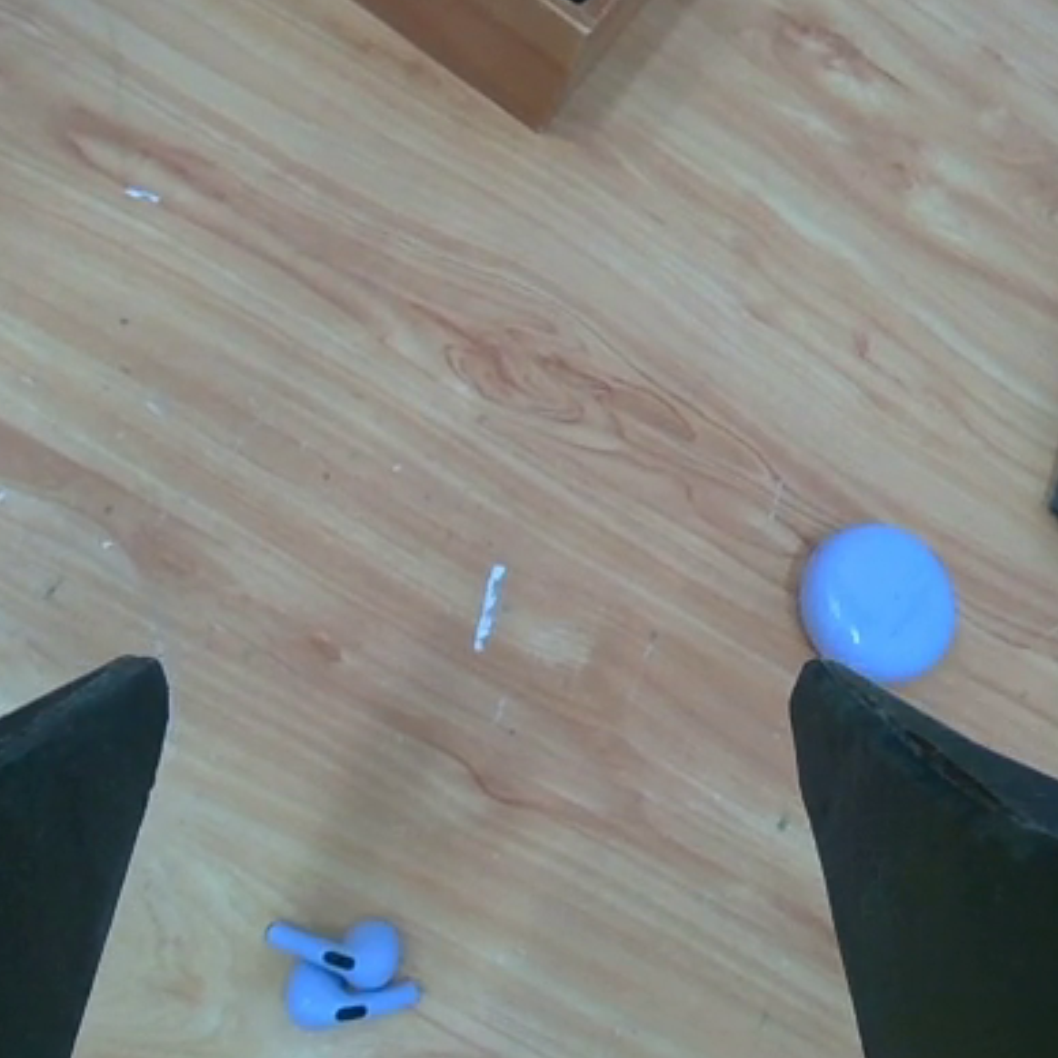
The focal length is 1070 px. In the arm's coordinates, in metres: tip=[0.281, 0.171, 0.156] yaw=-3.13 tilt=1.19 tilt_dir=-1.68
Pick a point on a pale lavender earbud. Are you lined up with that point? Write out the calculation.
Pale lavender earbud: pixel (320, 1004)
Spot straight below the gripper: (344, 782)
Gap right in the picture ≈ -0.005 m
Gap up in the picture ≈ -0.054 m
Picture right, in the arm's axes = (cos(yaw), sin(yaw)) = (cos(-3.13), sin(-3.13)) = (-1.000, -0.012)
Picture up, in the arm's axes = (-sin(yaw), cos(yaw)) = (0.012, -1.000)
Move = gap right × picture right + gap up × picture up = -0.005 × (-1.000, -0.012) + (-0.054) × (0.012, -1.000) = (0.004, 0.054) m
New position = tip + move = (0.281, 0.171) + (0.004, 0.054) = (0.285, 0.225) m
Length of the move = √(0.004² + 0.054²) = 0.054 m
Lined up (within 0.02 m)? 0.054 ≥ 0.02, so no
